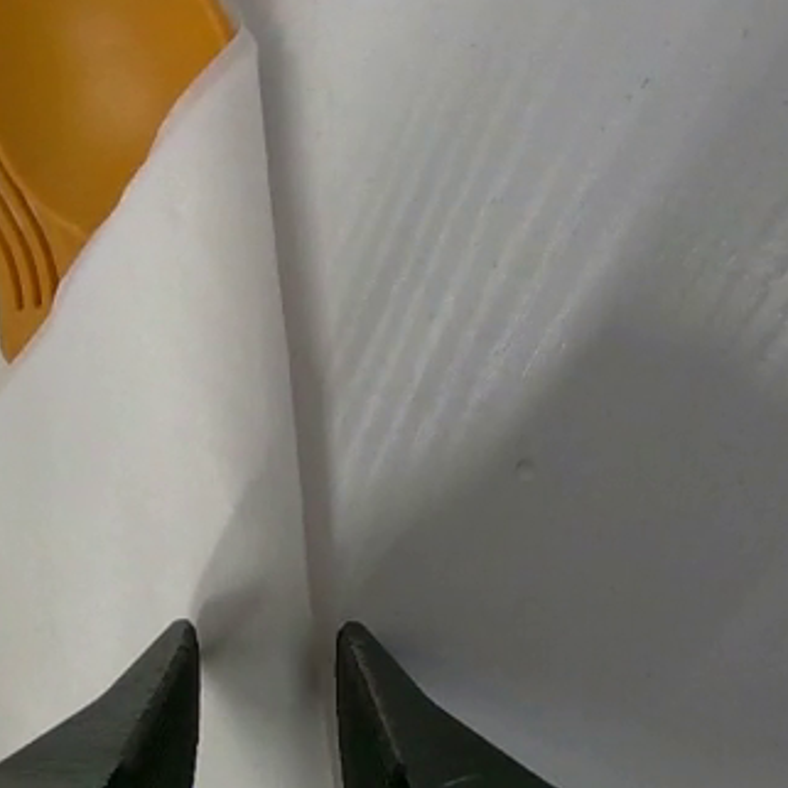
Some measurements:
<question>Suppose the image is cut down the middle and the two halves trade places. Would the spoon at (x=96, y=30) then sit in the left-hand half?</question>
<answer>No.</answer>
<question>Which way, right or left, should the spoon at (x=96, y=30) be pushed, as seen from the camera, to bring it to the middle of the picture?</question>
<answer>Right.</answer>
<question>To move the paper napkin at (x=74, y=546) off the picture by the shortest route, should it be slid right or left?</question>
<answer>Left.</answer>
